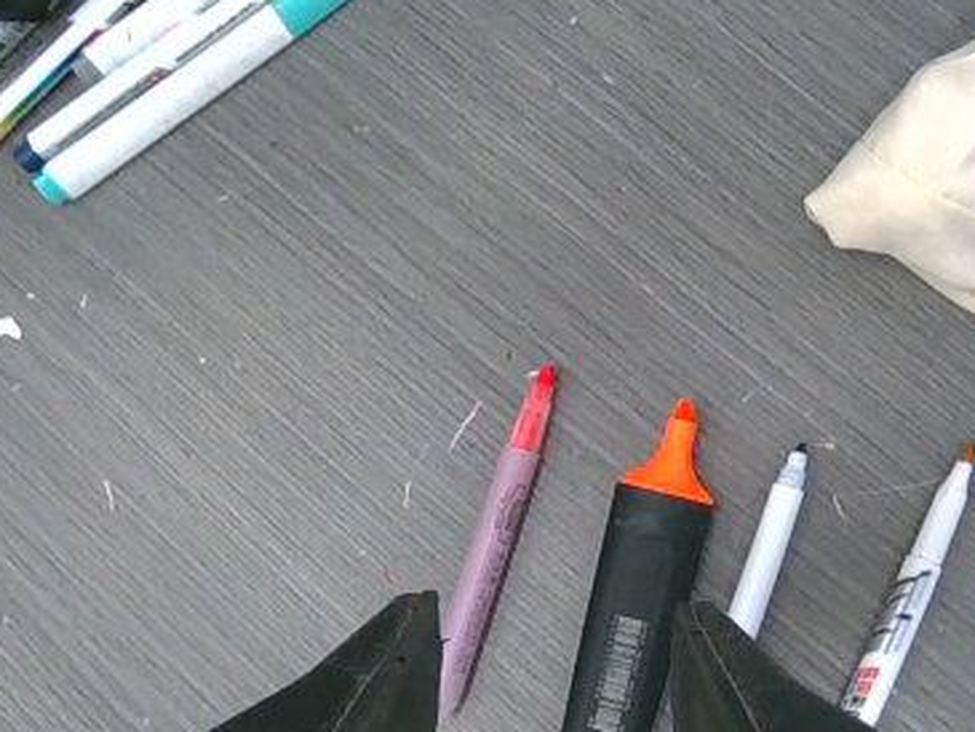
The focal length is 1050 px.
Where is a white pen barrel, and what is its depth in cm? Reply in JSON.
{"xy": [257, 41], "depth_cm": 31.8}
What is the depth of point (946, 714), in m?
0.287
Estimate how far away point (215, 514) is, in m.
0.319
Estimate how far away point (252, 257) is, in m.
0.322
